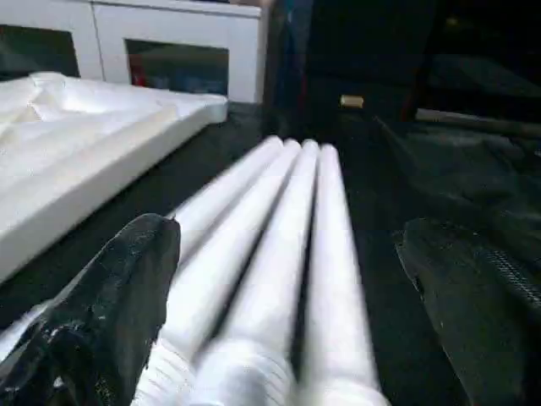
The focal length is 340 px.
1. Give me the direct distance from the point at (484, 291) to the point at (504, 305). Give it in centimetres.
0.4 cm
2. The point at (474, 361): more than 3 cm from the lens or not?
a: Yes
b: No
a
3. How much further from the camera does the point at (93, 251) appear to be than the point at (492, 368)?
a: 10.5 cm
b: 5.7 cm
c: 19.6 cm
c
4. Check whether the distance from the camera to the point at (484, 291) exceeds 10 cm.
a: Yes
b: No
b
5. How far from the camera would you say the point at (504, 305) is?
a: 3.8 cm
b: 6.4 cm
b
